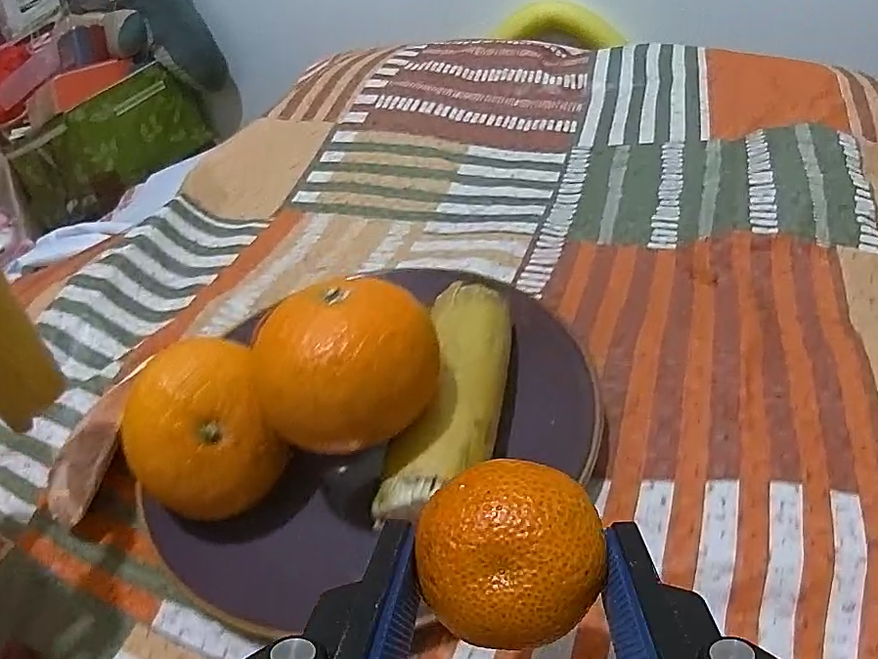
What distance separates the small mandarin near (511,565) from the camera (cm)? 9.9 cm.
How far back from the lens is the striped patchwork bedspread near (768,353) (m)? 0.256 m.
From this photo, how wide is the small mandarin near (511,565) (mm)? 34 mm.
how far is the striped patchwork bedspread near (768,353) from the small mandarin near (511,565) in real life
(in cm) 20.1 cm.
